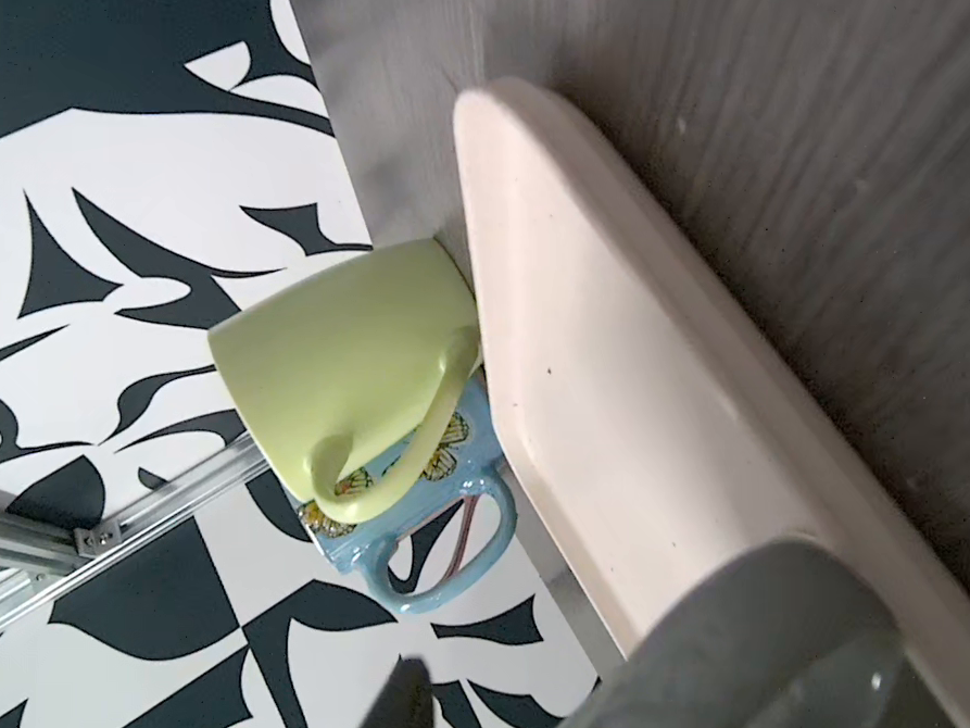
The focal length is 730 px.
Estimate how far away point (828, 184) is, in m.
0.088
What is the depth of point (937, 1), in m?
0.064
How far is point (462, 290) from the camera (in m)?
0.321
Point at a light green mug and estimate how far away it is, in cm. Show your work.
Location: (351, 358)
Edge pixels: (316, 275), (418, 479)
Size in the image = sqrt((418 - 316)**2 + (479 - 275)**2) = 228 px
True size ~ 9.4 cm
Depth = focal length * true size / size in the image = 730 * 9.4 / 228 = 30.1 cm
